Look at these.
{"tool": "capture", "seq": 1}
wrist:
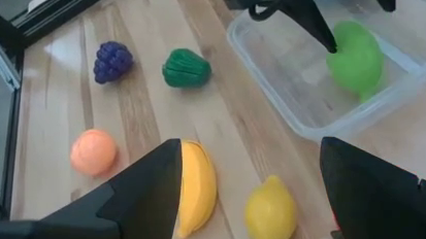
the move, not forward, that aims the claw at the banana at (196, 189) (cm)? Left: 3.3 centimeters / down: 13.7 centimeters.
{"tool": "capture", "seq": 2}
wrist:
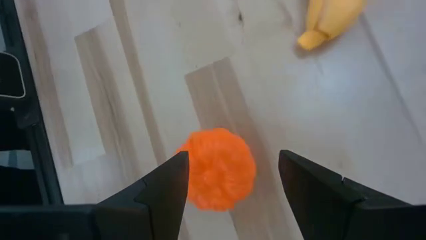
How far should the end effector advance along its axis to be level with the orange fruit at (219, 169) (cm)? 1.3 centimeters.
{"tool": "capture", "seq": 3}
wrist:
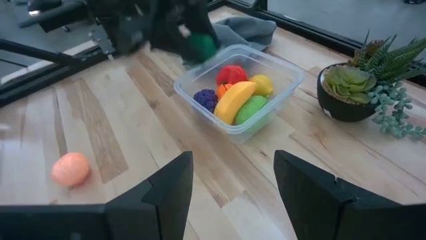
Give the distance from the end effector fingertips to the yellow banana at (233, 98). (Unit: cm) 23.3 centimeters.
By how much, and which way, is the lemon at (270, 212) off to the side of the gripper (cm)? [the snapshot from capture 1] Right: 2.9 centimeters.
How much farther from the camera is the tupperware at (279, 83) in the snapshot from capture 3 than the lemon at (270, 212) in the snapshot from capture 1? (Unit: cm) 12.9 centimeters.
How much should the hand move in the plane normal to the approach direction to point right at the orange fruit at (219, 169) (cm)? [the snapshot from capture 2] Left: 0.8 centimeters / down: 1.4 centimeters.
